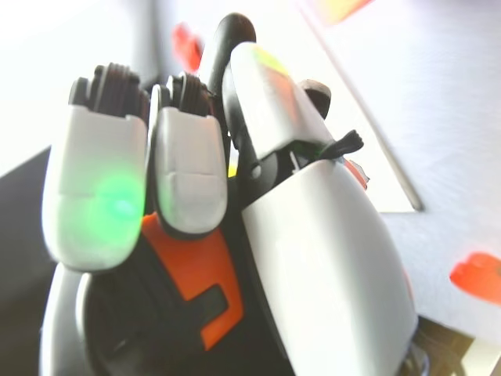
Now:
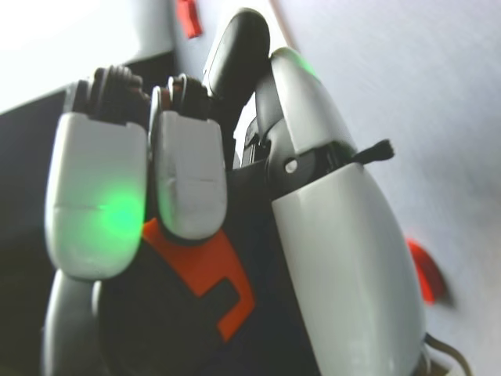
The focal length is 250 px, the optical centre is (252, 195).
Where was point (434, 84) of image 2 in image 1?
out of view
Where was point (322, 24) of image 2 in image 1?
[418, 71]
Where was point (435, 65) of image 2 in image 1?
out of view
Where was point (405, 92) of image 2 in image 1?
out of view
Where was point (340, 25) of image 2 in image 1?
[444, 75]
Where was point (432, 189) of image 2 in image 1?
out of view
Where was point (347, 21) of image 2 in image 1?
[454, 73]
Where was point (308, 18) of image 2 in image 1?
[398, 64]
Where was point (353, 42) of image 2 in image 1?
[459, 91]
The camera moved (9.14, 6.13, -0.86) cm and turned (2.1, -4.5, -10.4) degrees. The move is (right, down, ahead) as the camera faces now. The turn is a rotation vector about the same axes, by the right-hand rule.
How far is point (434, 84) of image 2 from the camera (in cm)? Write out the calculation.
In image 1: out of view, so can't triangulate
Depth: about 12.4 cm
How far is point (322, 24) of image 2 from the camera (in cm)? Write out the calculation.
In image 1: (418, 71)
Lens distortion: too large to triangulate
Depth: about 16.6 cm
